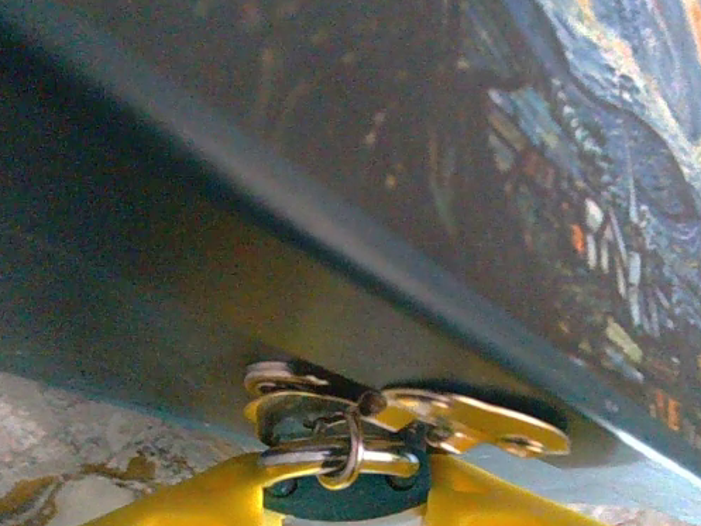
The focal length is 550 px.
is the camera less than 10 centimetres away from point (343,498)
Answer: Yes.
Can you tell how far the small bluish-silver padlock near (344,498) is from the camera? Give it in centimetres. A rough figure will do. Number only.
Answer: 8
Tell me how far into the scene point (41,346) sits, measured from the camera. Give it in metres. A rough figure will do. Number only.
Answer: 0.07
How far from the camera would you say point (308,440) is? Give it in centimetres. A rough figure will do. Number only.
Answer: 7
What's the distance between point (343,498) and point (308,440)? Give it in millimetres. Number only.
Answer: 12
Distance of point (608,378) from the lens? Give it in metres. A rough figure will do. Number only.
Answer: 0.07
